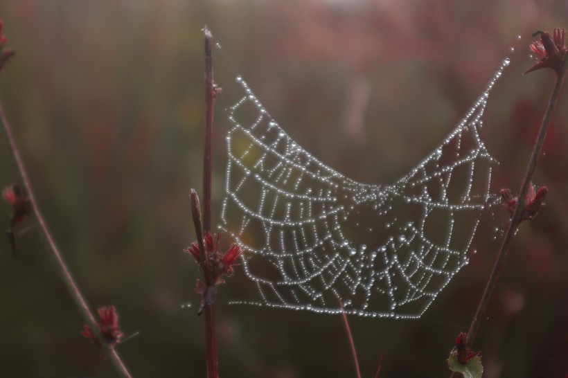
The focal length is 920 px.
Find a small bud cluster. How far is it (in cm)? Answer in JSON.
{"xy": [213, 266], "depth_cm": 32.3}
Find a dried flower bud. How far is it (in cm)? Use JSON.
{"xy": [106, 326], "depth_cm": 34.0}
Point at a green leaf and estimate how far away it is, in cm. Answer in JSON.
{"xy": [466, 367], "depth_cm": 35.1}
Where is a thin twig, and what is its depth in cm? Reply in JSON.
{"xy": [207, 130], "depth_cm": 33.6}
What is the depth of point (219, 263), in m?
0.32
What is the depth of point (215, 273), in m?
0.32
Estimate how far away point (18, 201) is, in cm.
33.1
